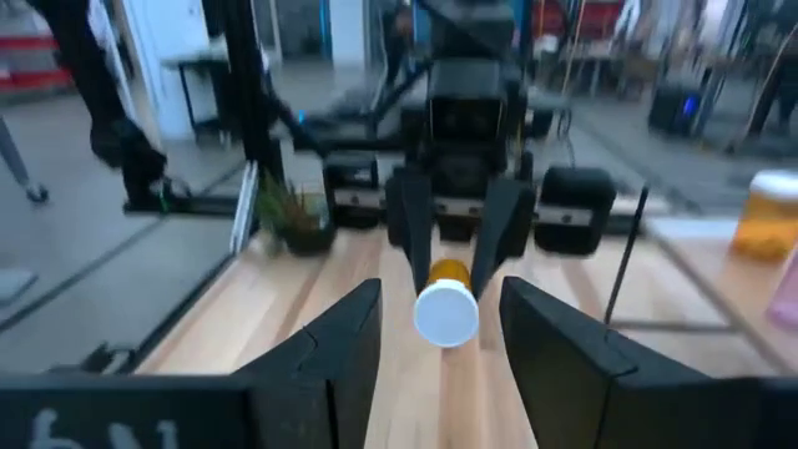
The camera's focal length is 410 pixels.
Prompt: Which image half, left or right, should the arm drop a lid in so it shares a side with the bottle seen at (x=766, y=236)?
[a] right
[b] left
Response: a

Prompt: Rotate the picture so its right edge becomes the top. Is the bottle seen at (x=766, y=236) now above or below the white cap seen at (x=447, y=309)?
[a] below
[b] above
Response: b

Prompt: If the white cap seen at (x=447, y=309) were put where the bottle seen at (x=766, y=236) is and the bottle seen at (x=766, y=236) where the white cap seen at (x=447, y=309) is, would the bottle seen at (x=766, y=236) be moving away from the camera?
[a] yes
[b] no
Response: b

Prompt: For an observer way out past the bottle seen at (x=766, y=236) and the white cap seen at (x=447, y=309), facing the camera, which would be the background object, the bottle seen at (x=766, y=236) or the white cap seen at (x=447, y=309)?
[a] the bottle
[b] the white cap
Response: b

